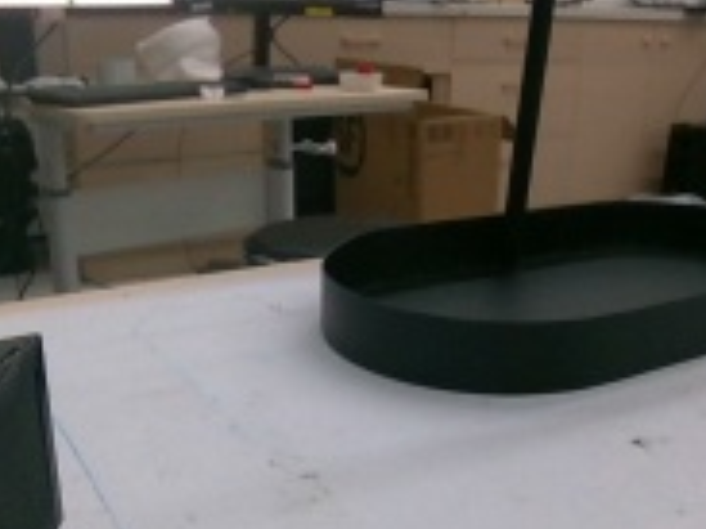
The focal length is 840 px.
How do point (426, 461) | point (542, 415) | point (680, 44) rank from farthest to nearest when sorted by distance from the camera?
point (680, 44)
point (542, 415)
point (426, 461)

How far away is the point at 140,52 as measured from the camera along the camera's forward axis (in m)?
1.960

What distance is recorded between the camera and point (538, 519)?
24.4cm

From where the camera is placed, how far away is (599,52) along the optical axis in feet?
10.071

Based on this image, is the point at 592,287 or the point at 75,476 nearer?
the point at 75,476

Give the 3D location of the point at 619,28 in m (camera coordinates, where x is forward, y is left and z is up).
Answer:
(3.086, -0.956, 0.840)

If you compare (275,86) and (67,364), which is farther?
(275,86)

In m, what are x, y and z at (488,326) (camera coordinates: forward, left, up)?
(0.321, -0.052, -0.024)

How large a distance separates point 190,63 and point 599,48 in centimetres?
171.9

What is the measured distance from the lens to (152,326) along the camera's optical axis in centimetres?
40.4

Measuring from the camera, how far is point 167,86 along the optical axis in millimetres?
1744

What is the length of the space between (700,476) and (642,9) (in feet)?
10.534

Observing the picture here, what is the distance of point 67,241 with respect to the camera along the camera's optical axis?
1.811m

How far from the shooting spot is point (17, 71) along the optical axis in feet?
5.877

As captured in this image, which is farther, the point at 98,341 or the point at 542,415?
the point at 98,341

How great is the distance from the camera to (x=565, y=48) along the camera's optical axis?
9.835 ft

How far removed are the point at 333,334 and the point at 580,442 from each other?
123 mm

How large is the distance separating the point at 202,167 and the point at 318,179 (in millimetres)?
330

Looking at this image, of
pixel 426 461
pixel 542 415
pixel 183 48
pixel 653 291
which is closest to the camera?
pixel 426 461

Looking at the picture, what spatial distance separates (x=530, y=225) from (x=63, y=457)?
1.068ft

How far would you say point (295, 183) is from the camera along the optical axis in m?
2.379

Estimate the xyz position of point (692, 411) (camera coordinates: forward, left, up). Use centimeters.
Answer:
(32.1, -13.2, -5.7)

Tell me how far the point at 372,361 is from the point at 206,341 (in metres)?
0.085
